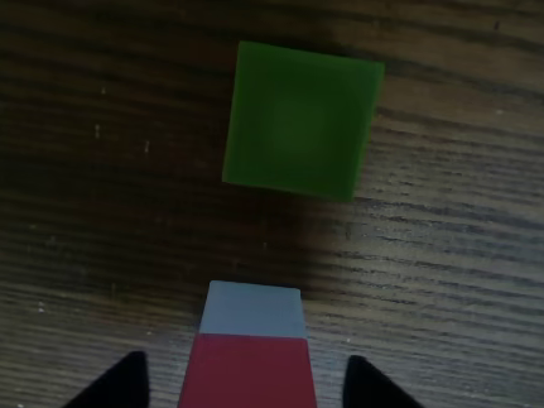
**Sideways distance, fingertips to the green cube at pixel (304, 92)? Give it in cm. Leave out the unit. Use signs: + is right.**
1.1

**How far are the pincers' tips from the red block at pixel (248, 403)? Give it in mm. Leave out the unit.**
26

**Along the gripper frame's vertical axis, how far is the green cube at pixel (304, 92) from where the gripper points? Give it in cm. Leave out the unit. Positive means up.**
6.4

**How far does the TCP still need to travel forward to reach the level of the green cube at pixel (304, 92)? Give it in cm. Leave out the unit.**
0.6

